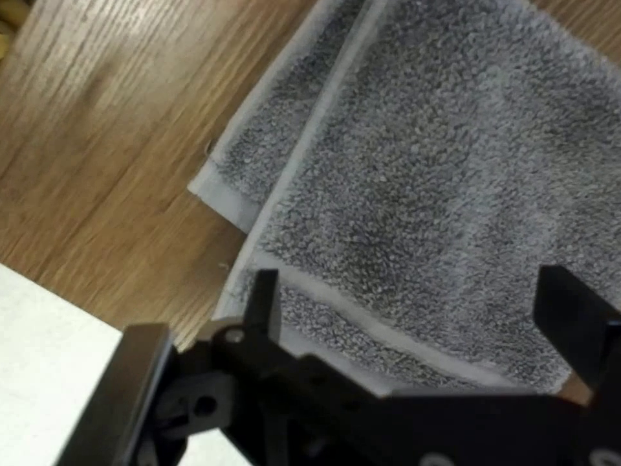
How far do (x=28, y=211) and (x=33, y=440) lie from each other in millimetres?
1213

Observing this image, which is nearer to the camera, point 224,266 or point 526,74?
point 526,74

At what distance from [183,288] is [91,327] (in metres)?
0.94

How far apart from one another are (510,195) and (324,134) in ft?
0.26

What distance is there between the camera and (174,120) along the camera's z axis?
18.9cm

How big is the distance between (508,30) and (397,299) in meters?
0.11

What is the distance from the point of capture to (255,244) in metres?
0.19

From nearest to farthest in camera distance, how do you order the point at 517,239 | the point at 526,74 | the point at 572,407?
the point at 572,407 → the point at 526,74 → the point at 517,239

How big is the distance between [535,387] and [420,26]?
16.8cm

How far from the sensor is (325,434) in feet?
0.26

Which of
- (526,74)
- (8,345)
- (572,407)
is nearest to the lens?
(572,407)

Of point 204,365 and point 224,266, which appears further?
point 224,266

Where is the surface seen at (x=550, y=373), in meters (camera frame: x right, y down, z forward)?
(0.111, 0.065, 0.214)

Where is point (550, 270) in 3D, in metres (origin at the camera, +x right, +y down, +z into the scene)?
(0.078, 0.012, 0.151)

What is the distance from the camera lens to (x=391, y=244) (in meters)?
0.19

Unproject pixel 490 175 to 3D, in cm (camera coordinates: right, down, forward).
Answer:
(7.0, -2.2, 18.1)

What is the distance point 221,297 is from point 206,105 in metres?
0.08

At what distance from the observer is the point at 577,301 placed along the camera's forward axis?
133 mm

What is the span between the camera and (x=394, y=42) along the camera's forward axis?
163 mm

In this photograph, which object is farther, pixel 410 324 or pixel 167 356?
pixel 410 324

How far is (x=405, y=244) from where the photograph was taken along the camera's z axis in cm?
19.0

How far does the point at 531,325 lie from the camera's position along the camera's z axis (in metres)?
0.21

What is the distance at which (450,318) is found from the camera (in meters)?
0.20
